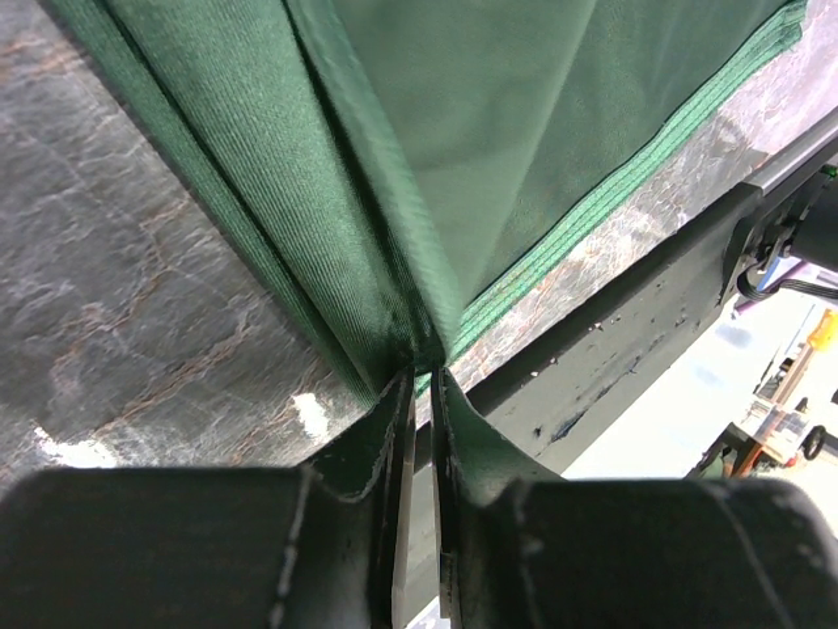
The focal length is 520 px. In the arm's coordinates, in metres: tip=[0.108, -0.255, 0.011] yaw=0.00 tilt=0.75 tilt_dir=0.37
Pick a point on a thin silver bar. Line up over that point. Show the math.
Thin silver bar: at (807, 150)
Where the gripper would land: (406, 368)
Gap right in the image: about 0.344 m
Gap up in the image: about -0.010 m, after correcting for the viewing angle (in raw pixels, the point is above the landing spot)
Image right, in the arm's axes = (cos(yaw), sin(yaw)) = (cos(0.00), sin(0.00)) = (1.000, 0.000)
Image up, in the arm's axes = (-sin(yaw), cos(yaw)) = (0.000, 1.000)
Move = gap right * image right + gap up * image up = 0.344 * (1.000, 0.000) + (-0.010) * (0.000, 1.000) = (0.344, -0.010) m
New position = tip + move = (0.108, -0.255) + (0.344, -0.010) = (0.452, -0.265) m
Distance to move = sqrt(0.344^2 + (-0.010)^2) = 0.344 m
Already lined up (within 0.02 m)? 0.344 >= 0.02, so no
